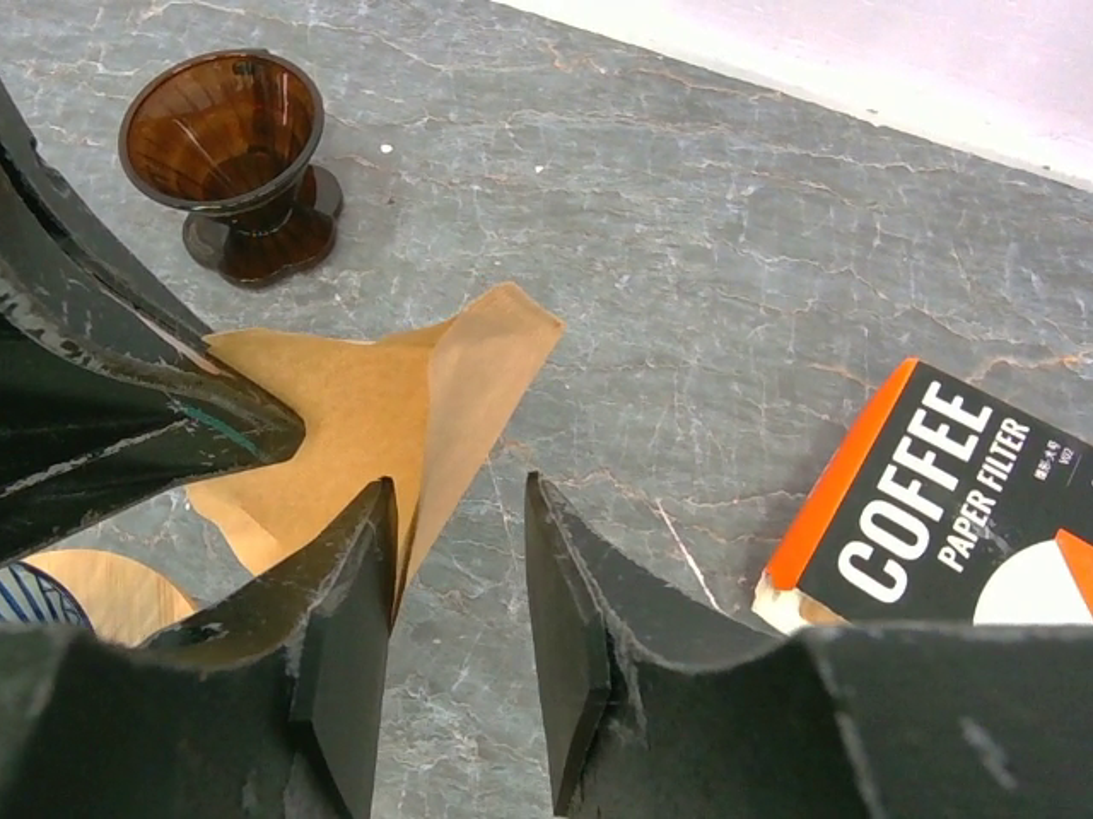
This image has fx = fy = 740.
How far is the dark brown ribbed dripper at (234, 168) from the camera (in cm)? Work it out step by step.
Physical size ≈ 12.2 cm
Edges: (194, 58), (275, 277)
Size in pixels = sqrt((275 - 194)^2 + (277 - 58)^2) = 233 px
Depth = focal length * physical size / size in pixels = 740 * 12.2 / 233 = 38.7 cm
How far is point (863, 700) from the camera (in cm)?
3.2
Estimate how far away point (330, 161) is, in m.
0.467
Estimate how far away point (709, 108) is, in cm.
47.0
